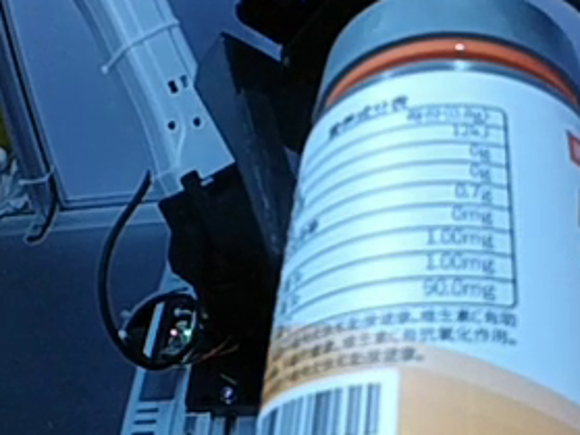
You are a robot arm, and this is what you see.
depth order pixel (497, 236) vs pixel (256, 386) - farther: pixel (256, 386)
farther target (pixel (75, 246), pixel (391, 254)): pixel (75, 246)
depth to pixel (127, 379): 551 mm
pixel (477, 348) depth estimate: 73 mm
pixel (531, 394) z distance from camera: 70 mm
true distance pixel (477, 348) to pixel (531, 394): 8 mm
